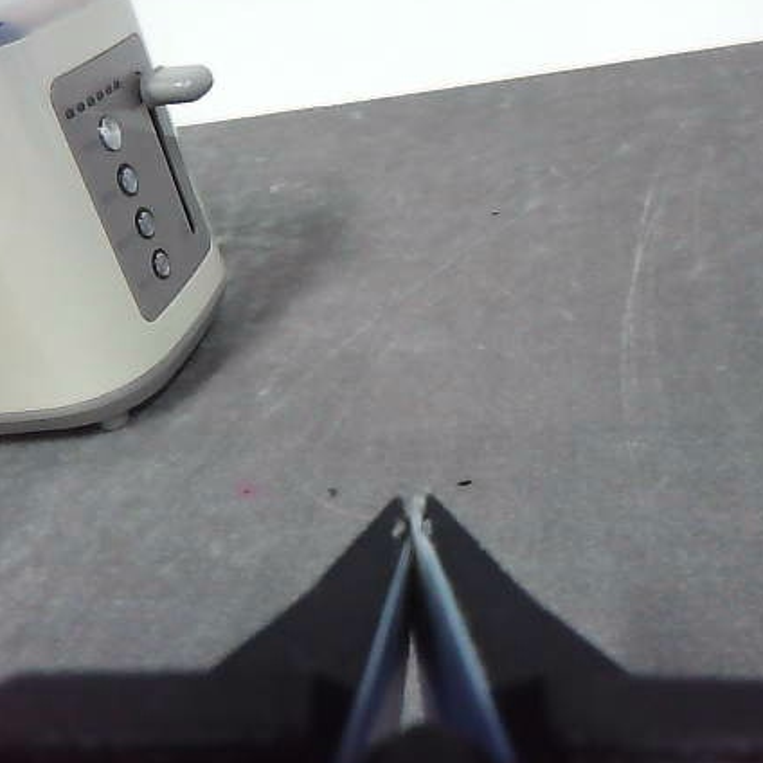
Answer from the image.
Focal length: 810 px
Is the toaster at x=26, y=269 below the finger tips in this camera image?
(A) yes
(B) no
B
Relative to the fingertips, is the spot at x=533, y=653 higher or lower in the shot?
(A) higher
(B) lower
B
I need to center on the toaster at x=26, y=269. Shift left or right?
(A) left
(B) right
A
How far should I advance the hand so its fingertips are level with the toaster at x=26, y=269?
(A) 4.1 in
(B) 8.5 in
B
